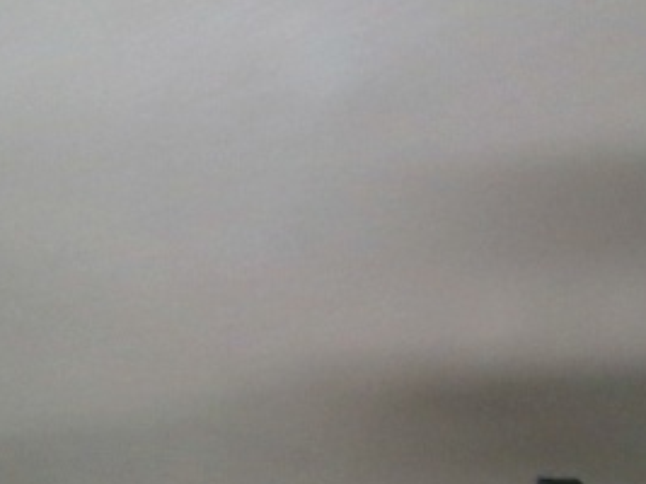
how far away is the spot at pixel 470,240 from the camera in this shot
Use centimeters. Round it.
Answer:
26
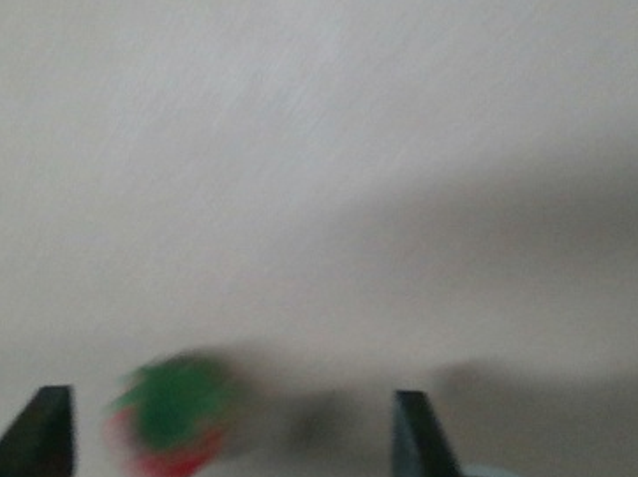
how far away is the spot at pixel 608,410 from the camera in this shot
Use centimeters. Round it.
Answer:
17
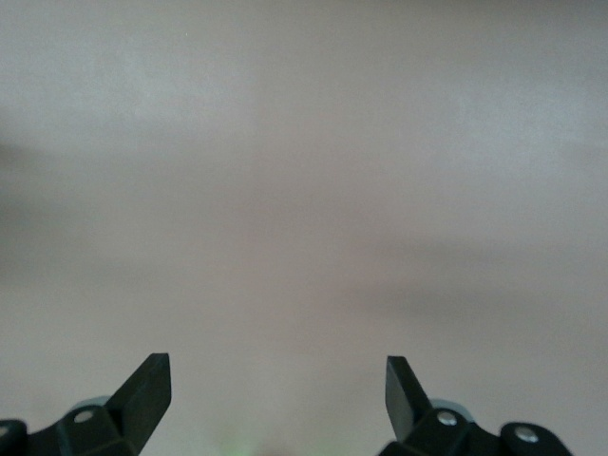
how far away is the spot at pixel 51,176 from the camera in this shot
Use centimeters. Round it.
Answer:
55
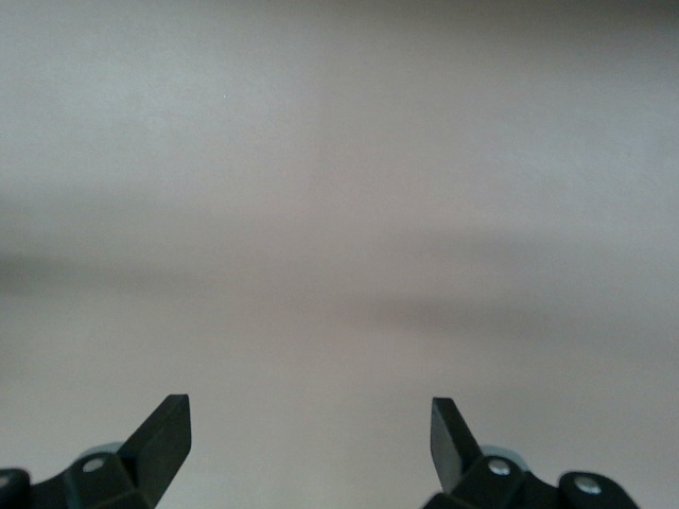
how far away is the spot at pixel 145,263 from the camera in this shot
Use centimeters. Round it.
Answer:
50
